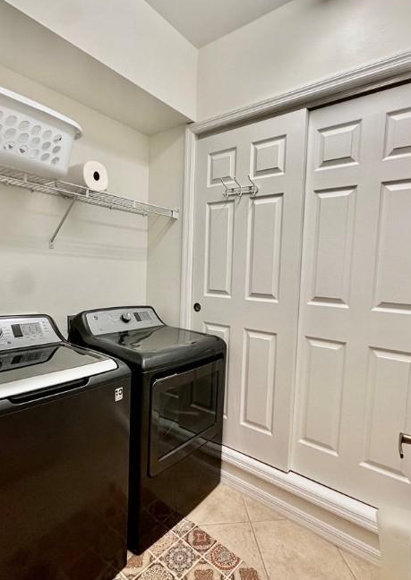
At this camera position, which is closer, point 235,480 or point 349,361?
point 349,361

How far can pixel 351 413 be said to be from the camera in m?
1.53

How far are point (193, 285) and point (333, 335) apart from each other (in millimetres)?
907

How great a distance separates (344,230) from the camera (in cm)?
157

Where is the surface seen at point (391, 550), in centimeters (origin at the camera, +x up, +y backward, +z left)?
(-84, -99, -60)

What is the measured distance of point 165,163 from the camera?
7.23ft

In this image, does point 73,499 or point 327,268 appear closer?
point 73,499

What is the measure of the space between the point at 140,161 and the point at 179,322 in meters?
1.17

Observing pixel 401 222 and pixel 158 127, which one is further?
pixel 158 127

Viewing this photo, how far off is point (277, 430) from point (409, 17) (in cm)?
200

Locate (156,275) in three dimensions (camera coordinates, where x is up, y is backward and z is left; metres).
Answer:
(0.10, -2.27, 0.36)

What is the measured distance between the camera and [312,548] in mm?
1462

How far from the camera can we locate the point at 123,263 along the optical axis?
84.6 inches

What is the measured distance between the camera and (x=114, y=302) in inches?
82.6

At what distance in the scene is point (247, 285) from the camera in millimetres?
1843

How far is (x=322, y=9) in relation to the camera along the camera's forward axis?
160cm

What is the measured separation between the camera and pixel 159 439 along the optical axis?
1397 mm

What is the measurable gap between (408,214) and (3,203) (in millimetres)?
1898

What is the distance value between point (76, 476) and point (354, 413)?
1.28 meters

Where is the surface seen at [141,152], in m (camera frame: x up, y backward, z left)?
(0.97, -2.25, 0.46)

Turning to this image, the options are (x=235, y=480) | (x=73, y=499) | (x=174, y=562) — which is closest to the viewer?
(x=73, y=499)

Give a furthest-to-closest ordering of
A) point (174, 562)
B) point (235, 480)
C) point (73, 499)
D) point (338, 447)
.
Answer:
point (235, 480) → point (338, 447) → point (174, 562) → point (73, 499)

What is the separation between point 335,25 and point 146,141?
1272 mm
